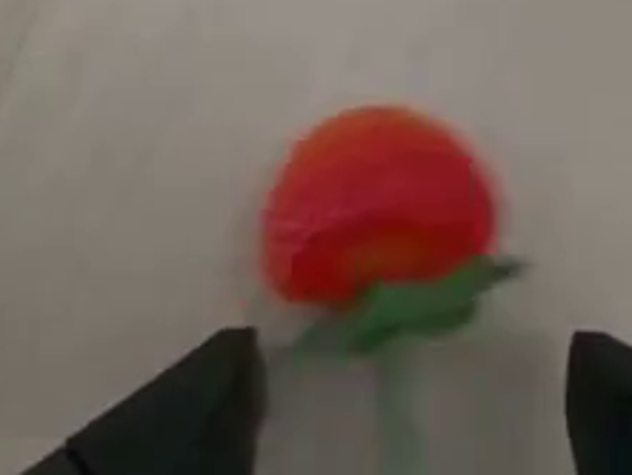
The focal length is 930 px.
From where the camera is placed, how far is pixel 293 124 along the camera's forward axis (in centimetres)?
11.2

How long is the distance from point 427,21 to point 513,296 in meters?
0.036

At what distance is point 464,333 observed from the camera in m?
0.115

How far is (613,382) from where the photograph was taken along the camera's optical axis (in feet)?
0.298

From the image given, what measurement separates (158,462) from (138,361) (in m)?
0.038

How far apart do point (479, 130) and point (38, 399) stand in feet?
0.202

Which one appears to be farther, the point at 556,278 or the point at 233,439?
the point at 556,278

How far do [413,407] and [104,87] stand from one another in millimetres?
53

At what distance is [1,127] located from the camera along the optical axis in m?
0.107

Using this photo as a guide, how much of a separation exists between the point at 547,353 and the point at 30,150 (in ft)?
0.221

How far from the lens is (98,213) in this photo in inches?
4.28

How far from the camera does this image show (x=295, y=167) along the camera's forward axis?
103 mm

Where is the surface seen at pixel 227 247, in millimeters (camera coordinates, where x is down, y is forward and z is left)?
(1, 111, 10)

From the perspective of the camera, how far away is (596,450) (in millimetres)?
96

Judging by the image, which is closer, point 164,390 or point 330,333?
point 164,390

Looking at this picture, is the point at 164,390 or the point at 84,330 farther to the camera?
the point at 84,330

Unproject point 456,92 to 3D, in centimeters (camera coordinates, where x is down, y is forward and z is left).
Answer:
(-1.8, 11.5, -1.7)

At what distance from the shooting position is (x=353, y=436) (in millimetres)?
113

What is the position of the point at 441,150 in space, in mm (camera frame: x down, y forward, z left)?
(-10, 102, -14)

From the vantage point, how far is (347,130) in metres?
0.106
